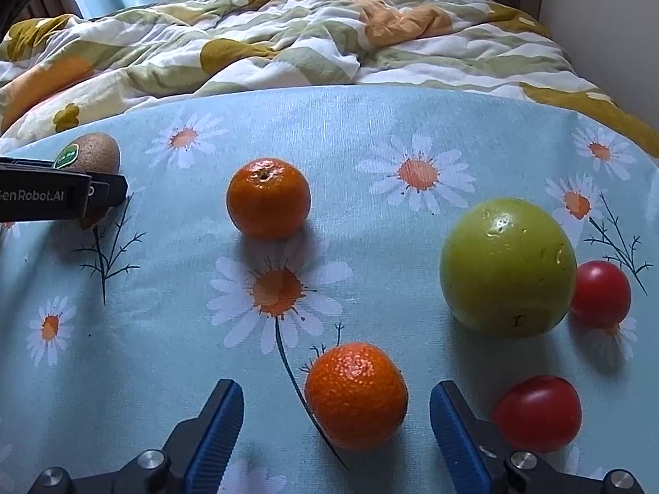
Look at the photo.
The small mandarin at <355, 395> is roughly 2.9 centimetres across.
The camera depth at the small mandarin at <355, 395> is 9.9 centimetres.
From the camera's viewpoint, the closer of the large green fruit at <507, 266> and the rumpled quilt at <274, 41> is the large green fruit.
